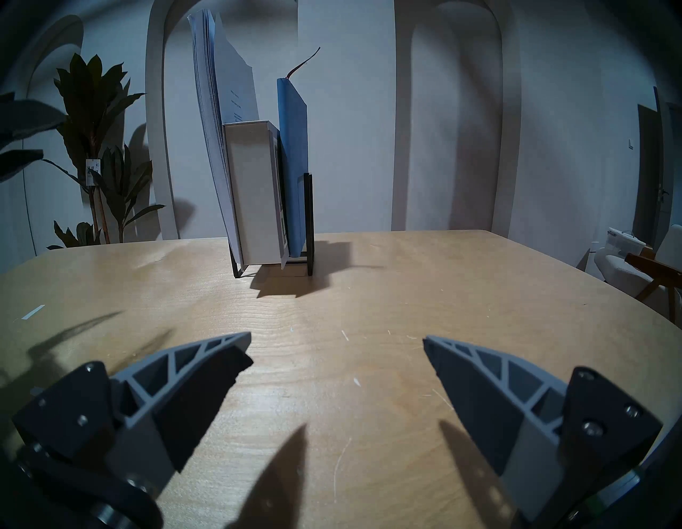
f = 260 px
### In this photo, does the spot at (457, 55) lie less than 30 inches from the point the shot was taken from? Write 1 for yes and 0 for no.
0

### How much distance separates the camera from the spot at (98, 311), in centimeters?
The estimated depth of the spot at (98, 311) from the camera is 27.0 centimeters.

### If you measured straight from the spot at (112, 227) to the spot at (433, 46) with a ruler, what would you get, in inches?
As the crow flies, the spot at (112, 227) to the spot at (433, 46) is 84.0 inches.

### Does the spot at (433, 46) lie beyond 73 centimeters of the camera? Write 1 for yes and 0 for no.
1

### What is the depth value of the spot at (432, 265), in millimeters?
Looking through the camera, the spot at (432, 265) is about 406 millimeters away.

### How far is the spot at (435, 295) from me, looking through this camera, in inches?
The camera is separated from the spot at (435, 295) by 12.1 inches.

